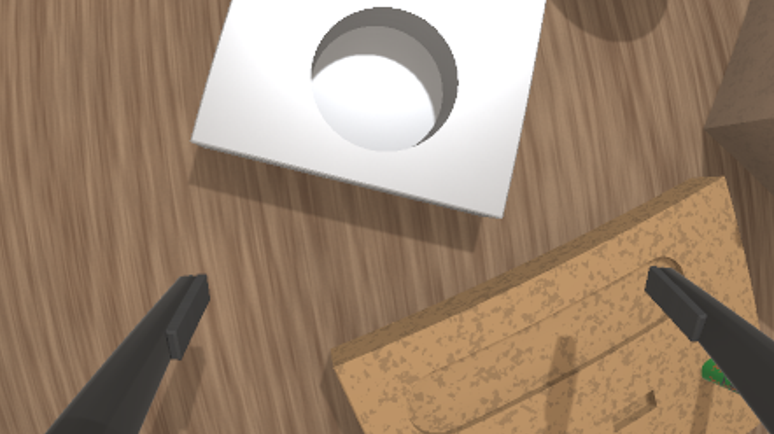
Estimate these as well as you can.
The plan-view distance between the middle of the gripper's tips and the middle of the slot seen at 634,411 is 86 mm.
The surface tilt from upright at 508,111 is 90°.
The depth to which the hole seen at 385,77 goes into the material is 17 mm.
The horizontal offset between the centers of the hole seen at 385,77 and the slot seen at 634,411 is 124 mm.
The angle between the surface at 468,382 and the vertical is 90°.
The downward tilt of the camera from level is 81°.
